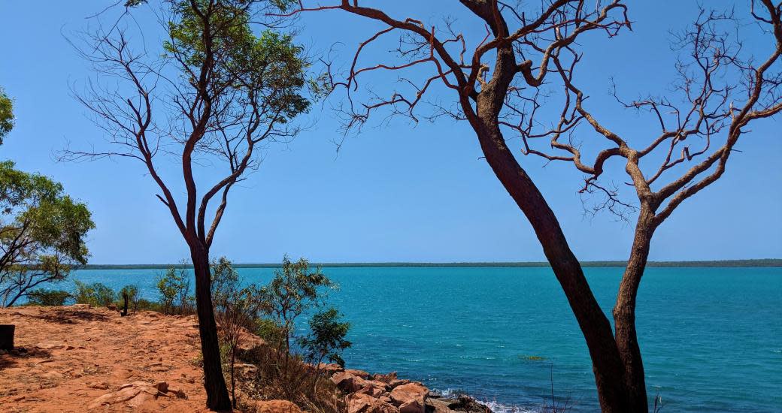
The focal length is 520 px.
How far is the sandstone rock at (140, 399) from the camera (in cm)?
766.2
